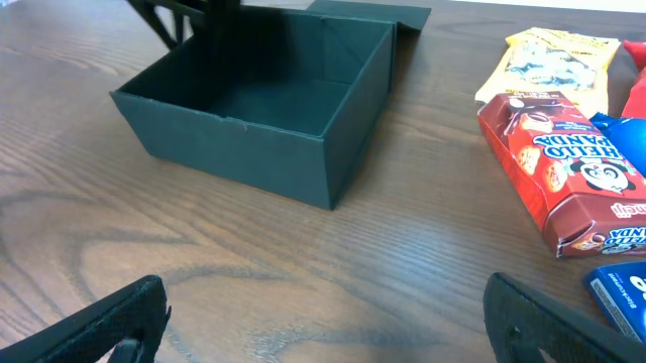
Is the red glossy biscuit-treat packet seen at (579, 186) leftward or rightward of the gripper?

Going by the photo, right.

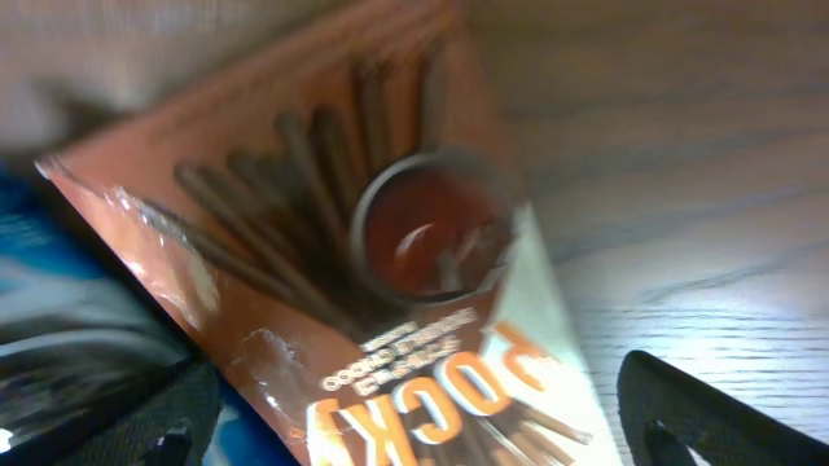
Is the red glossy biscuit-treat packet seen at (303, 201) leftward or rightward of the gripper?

Going by the photo, left.

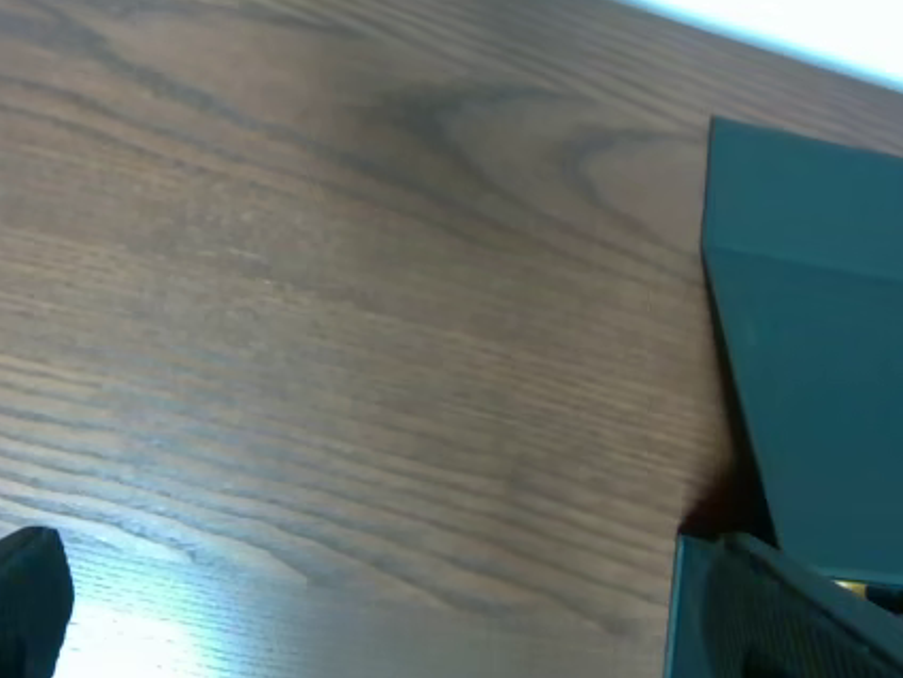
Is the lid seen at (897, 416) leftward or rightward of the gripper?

Going by the photo, right.

